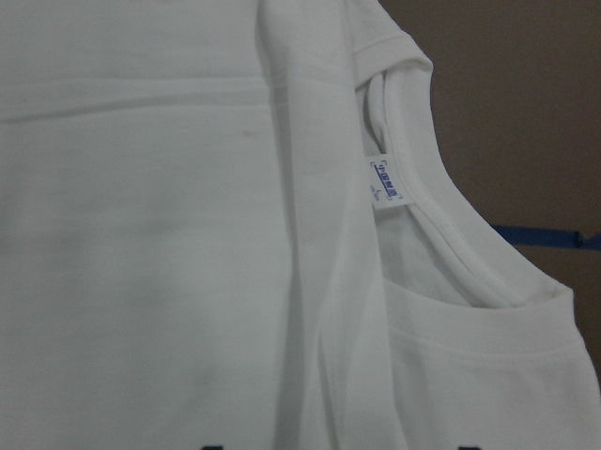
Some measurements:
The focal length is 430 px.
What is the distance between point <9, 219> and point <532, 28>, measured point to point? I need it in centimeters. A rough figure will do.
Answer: 32cm.
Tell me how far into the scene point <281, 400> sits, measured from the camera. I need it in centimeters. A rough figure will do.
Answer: 17cm.
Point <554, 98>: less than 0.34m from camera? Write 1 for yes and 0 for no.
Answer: 1
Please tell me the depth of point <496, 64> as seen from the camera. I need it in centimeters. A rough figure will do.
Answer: 27cm.
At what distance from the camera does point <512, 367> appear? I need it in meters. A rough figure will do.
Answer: 0.19m.
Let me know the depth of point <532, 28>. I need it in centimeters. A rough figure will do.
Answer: 29cm.
